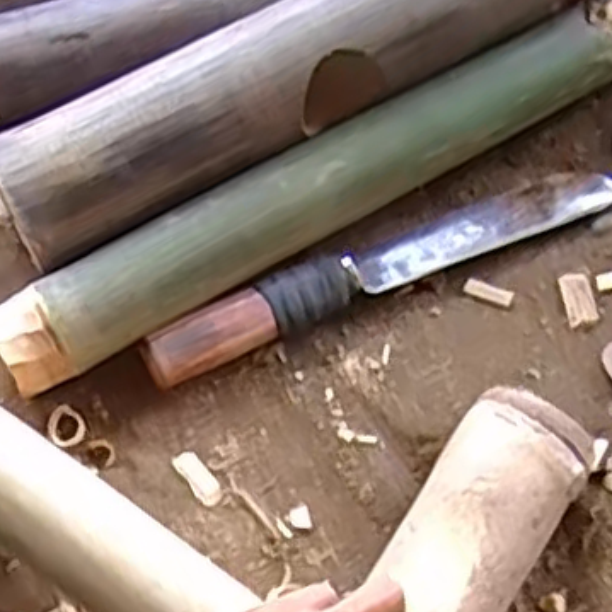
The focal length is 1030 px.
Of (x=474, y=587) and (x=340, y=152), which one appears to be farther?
(x=340, y=152)

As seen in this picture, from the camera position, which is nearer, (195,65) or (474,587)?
(474,587)

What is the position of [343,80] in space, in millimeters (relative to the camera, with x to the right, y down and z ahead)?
(24, -141, 641)

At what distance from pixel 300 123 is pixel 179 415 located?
19.4cm

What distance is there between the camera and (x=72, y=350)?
1.901 ft

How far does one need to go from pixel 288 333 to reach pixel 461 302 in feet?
0.38

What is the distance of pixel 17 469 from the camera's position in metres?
0.52

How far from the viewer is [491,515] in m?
0.54

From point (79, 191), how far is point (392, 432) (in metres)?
0.23

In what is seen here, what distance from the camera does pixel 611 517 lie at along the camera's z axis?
23.85 inches

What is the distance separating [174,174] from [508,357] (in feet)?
0.77

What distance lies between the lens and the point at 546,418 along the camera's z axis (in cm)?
56.8

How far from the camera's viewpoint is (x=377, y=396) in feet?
2.06

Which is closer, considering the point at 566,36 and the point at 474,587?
the point at 474,587

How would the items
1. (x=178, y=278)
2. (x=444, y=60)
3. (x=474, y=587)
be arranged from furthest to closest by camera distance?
1. (x=444, y=60)
2. (x=178, y=278)
3. (x=474, y=587)

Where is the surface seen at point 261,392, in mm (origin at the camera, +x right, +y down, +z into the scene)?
(-27, 52, 624)

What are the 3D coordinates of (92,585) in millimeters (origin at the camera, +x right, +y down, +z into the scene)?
(-102, 134, 500)

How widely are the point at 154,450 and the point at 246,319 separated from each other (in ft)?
0.31

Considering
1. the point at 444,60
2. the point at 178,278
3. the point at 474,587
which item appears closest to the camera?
the point at 474,587

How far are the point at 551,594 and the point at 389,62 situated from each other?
33.3 cm

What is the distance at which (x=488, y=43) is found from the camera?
2.216 ft

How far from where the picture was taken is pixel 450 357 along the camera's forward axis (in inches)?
25.44

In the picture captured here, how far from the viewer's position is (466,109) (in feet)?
2.18
